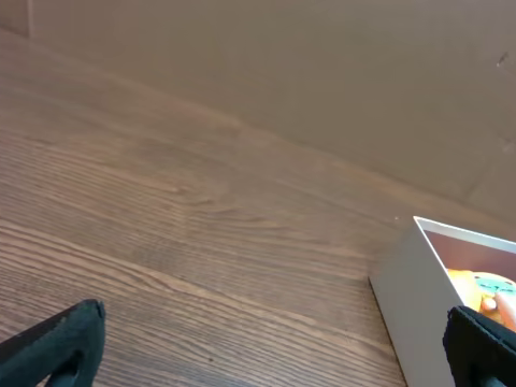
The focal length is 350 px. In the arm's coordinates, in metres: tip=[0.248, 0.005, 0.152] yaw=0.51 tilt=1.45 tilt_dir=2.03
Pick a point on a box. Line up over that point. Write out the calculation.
Box: at (416, 294)
Where the gripper would land: below the picture
Offset right in the picture ≈ 0.172 m
Offset up in the picture ≈ 0.146 m
Picture right, in the arm's axes = (cos(yaw), sin(yaw)) = (cos(0.51), sin(0.51)) = (0.873, 0.488)
Picture up, in the arm's axes = (-sin(yaw), cos(yaw)) = (-0.488, 0.873)
Move = offset right · picture right + offset up · picture up = 0.172 · (0.873, 0.488) + 0.146 · (-0.488, 0.873) = (0.079, 0.211) m
Goal = tip + move = (0.248, 0.005) + (0.079, 0.211) = (0.327, 0.216) m
Distance to move = √(0.079² + 0.211²) = 0.225 m
Already lined up (within 0.02 m)? 0.225 ≥ 0.02, so no
